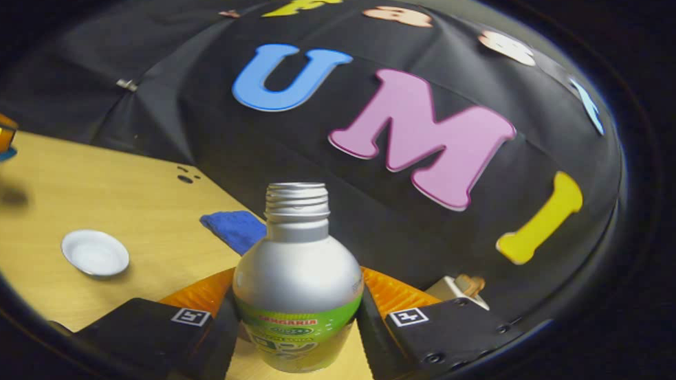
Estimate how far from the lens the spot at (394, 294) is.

The spot at (394, 294) sits about 10.0 cm away.

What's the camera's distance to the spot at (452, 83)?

I'd estimate 43.0 cm.

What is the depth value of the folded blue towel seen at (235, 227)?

The folded blue towel seen at (235, 227) sits about 40.8 cm away.

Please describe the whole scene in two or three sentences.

A gripper with black and orange jaws is positioned around an open metallic bottle in the foreground. A small white dish and a piece of blue cloth rest on a light wooden surface to the left. Behind them, a dark fabric backdrop displays large letters in blue, pink, yellow and other colours.

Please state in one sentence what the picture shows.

The picture shows a silver bottle with a green label between the jaws of a gripper, above a light wooden table in front of a black backdrop with colourful letters.

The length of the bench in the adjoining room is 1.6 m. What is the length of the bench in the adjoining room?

The bench in the adjoining room is 1.6 m long.

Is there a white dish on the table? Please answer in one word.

Yes

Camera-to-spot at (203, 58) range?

I'd say 48.5 cm.

